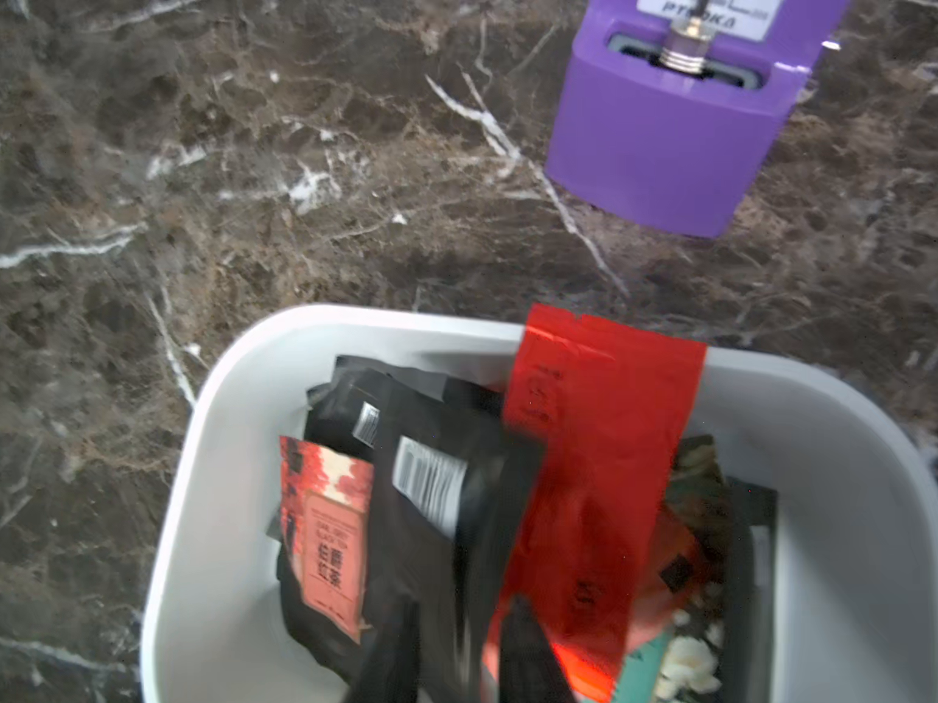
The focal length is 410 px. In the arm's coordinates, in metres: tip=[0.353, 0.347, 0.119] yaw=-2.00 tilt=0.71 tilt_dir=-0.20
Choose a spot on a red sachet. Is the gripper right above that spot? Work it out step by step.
Red sachet: at (602, 442)
Where the gripper would land: (471, 582)
Gap right in the picture ≈ 0.039 m
Gap up in the picture ≈ 0.038 m
Picture right, in the arm's axes = (cos(yaw), sin(yaw)) = (cos(-2.00), sin(-2.00)) = (-0.416, -0.909)
Picture up, in the arm's axes = (-sin(yaw), cos(yaw)) = (0.909, -0.416)
Move = gap right · picture right + gap up · picture up = 0.039 · (-0.416, -0.909) + 0.038 · (0.909, -0.416) = (0.018, -0.051) m
Target = tip + move = (0.353, 0.347) + (0.018, -0.051) = (0.371, 0.296) m
Length of the move = √(0.018² + (-0.051)²) = 0.054 m
Lined up (within 0.02 m)? 0.054 ≥ 0.02, so no
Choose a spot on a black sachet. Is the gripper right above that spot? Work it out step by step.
Black sachet: at (445, 507)
Where the gripper would land: (471, 582)
Gap right in the picture ≈ -0.009 m
Gap up in the picture ≈ 0.019 m
Picture right, in the arm's axes = (cos(yaw), sin(yaw)) = (cos(-2.00), sin(-2.00)) = (-0.416, -0.909)
Picture up, in the arm's axes = (-sin(yaw), cos(yaw)) = (0.909, -0.416)
Move = gap right · picture right + gap up · picture up = -0.009 · (-0.416, -0.909) + 0.019 · (0.909, -0.416) = (0.021, 0.000) m
Target = tip + move = (0.353, 0.347) + (0.021, 0.000) = (0.374, 0.347) m
Length of the move = √(0.021² + 0.000²) = 0.021 m
Lined up (within 0.02 m)? 0.021 ≥ 0.02, so no
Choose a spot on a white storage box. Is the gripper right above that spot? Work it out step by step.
White storage box: at (231, 404)
Where the gripper would land: (471, 582)
Gap right in the picture ≈ -0.101 m
Gap up in the picture ≈ 0.053 m
Picture right, in the arm's axes = (cos(yaw), sin(yaw)) = (cos(-2.00), sin(-2.00)) = (-0.416, -0.909)
Picture up, in the arm's axes = (-sin(yaw), cos(yaw)) = (0.909, -0.416)
Move = gap right · picture right + gap up · picture up = -0.101 · (-0.416, -0.909) + 0.053 · (0.909, -0.416) = (0.090, 0.070) m
Target = tip + move = (0.353, 0.347) + (0.090, 0.070) = (0.443, 0.417) m
Length of the move = √(0.090² + 0.070²) = 0.114 m
Lined up (within 0.02 m)? 0.114 ≥ 0.02, so no
